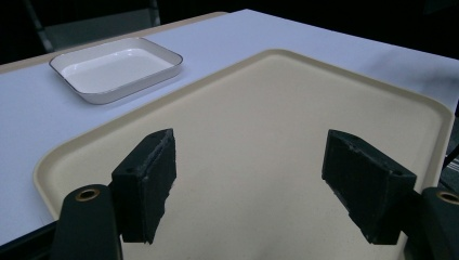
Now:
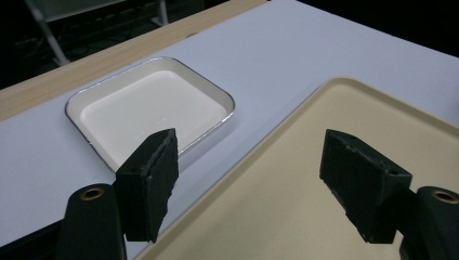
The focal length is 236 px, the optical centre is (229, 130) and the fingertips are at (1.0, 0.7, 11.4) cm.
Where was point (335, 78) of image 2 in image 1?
[271, 49]
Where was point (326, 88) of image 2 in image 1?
[262, 56]
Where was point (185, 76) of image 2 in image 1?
[151, 50]
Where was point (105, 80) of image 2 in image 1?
[84, 49]
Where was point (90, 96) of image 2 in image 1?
[70, 60]
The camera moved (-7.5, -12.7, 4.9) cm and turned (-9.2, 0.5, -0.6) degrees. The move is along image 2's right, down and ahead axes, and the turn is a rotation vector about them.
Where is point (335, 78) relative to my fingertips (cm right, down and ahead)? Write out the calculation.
In image 1: (271, 49)
Lens distortion: small
Without the rotation = (271, 49) rotated by (9.2, -0.5, 0.6) degrees = (273, 4)
Shift in y = 4 − 78 = -74 px
Pixels from centre = 4 − 130 = -126 px
Depth = (focal length × move down − pixels from centre × move ahead) / shift = (236 × (-12.7) − (-126) × 4.9) / (-74) = (-2997.2 − (-617.4)) / (-74) = -2379.8 / (-74) = 32.2 cm
Right of the camera = (x − centre x) × depth / focal length = (335 − 229) × 32.2 / 236 = 14.5 cm
Down from the camera = (y − centre y) × depth / focal length = (78 − 130) × 32.2 / 236 = -7.1 cm
Offset = (right, down, depth) − fingertips = (14.5, -7.1, 32.2) − (1.0, 0.7, 11.4) = (13.5, -7.8, 20.8) cm
Would closing now pinch that exact spot? no
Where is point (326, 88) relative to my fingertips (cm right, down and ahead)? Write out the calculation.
In image 1: (262, 56)
Lens distortion: small
Without the rotation = (262, 56) rotated by (9.2, -0.5, 0.6) degrees = (263, 12)
Shift in y = 12 − 88 = -76 px
Pixels from centre = 12 − 130 = -118 px
Depth = (focal length × move down − pixels from centre × move ahead) / shift = (236 × (-12.7) − (-118) × 4.9) / (-76) = (-2997.2 − (-578.2)) / (-76) = -2419 / (-76) = 31.8 cm
Right of the camera = (x − centre x) × depth / focal length = (326 − 229) × 31.8 / 236 = 13.1 cm
Down from the camera = (y − centre y) × depth / focal length = (88 − 130) × 31.8 / 236 = -5.7 cm
Offset = (right, down, depth) − fingertips = (13.1, -5.7, 31.8) − (1.0, 0.7, 11.4) = (12.1, -6.4, 20.4) cm
Would closing now pinch that exact spot? no
